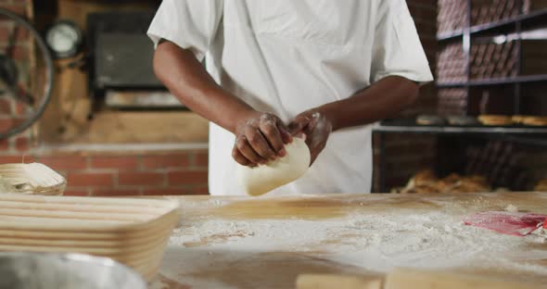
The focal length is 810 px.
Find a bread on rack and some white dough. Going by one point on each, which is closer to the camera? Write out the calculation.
Bread on rack: at (495, 119), depth ≈ 341.1 cm
White dough: at (276, 169), depth ≈ 208.2 cm
Compare the depths: 208.2 < 341.1
Closer to the camera: white dough
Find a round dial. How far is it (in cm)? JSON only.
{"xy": [64, 39], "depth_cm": 346.1}
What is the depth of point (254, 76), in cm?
229.7
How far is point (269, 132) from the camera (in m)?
1.994
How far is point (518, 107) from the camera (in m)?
3.939
